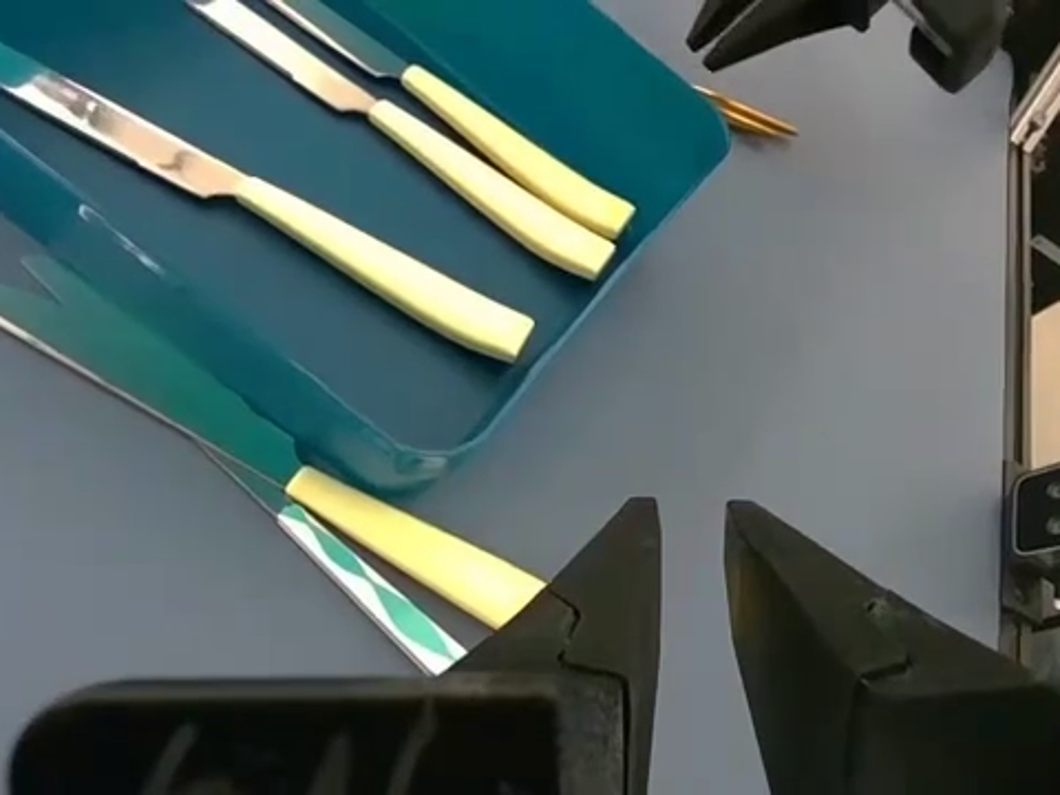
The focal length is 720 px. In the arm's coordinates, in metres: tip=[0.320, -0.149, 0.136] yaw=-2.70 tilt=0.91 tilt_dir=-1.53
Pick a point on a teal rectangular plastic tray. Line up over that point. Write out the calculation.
Teal rectangular plastic tray: pixel (385, 398)
Going straight down, the gripper lands at: (463, 647)
Gap right in the picture ≈ -0.035 m
Gap up in the picture ≈ 0.078 m
Picture right, in the arm's axes = (cos(yaw), sin(yaw)) = (cos(-2.70), sin(-2.70)) = (-0.904, -0.427)
Picture up, in the arm's axes = (-sin(yaw), cos(yaw)) = (0.427, -0.904)
Move = gap right · picture right + gap up · picture up = -0.035 · (-0.904, -0.427) + 0.078 · (0.427, -0.904) = (0.065, -0.056) m
New position = tip + move = (0.320, -0.149) + (0.065, -0.056) = (0.385, -0.205) m
Length of the move = √(0.065² + (-0.056)²) = 0.086 m
Lined up before moving (within 0.02 m)? 0.086 ≥ 0.02, so no
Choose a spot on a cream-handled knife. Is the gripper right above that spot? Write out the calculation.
Cream-handled knife: pixel (531, 221)
Going straight down, the gripper lands at: (463, 647)
Gap right in the picture ≈ 0.005 m
Gap up in the picture ≈ 0.157 m
Picture right, in the arm's axes = (cos(yaw), sin(yaw)) = (cos(-2.70), sin(-2.70)) = (-0.904, -0.427)
Picture up, in the arm's axes = (-sin(yaw), cos(yaw)) = (0.427, -0.904)
Move = gap right · picture right + gap up · picture up = 0.005 · (-0.904, -0.427) + 0.157 · (0.427, -0.904) = (0.063, -0.144) m
New position = tip + move = (0.320, -0.149) + (0.063, -0.144) = (0.383, -0.293) m
Length of the move = √(0.063² + (-0.144)²) = 0.157 m
Lined up (within 0.02 m)? 0.157 ≥ 0.02, so no
